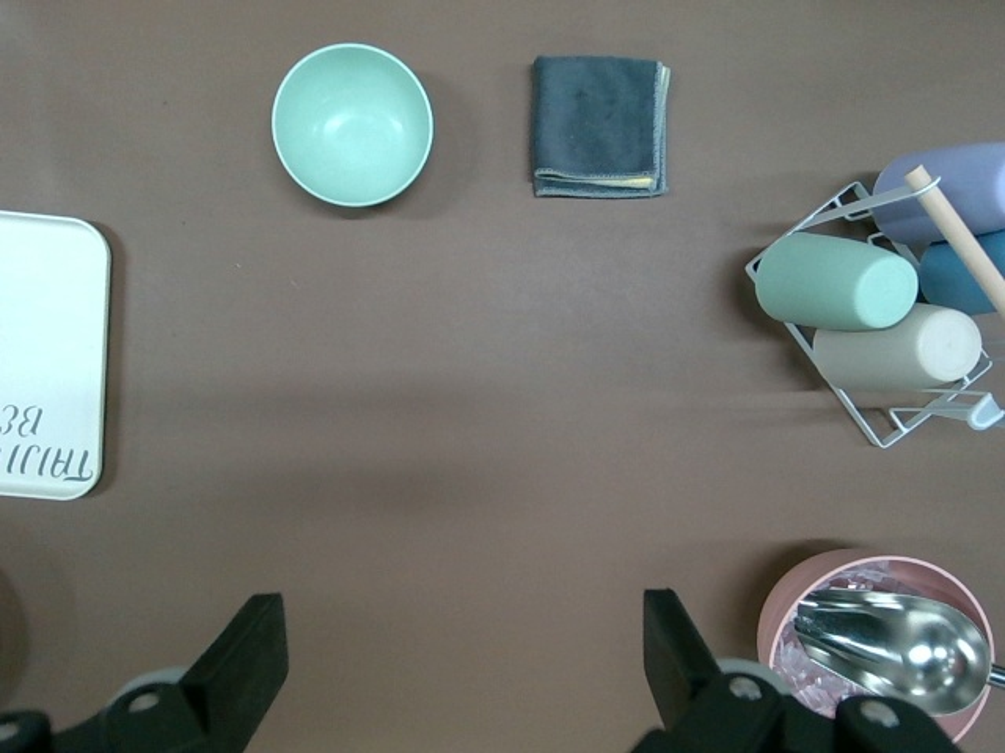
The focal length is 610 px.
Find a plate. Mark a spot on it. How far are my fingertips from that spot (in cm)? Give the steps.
Where the fingertips would meet: at (466, 600), depth ≈ 16.4 cm
Plate: at (54, 258), depth ≈ 56.0 cm
Forward = object depth - fingertip depth = 56.0 - 16.4 = 39.6 cm
Right of the fingertips ≈ -41.0 cm
Down from the fingertips ≈ -17.2 cm
Distance = sqrt(forward^2 + right^2 + down^2) = sqrt(39.6^2 + (-41.0)^2 + (-17.2)^2) = 59.5 cm
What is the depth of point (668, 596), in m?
0.142
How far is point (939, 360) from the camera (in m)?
0.436
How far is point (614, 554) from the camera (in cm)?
59.9
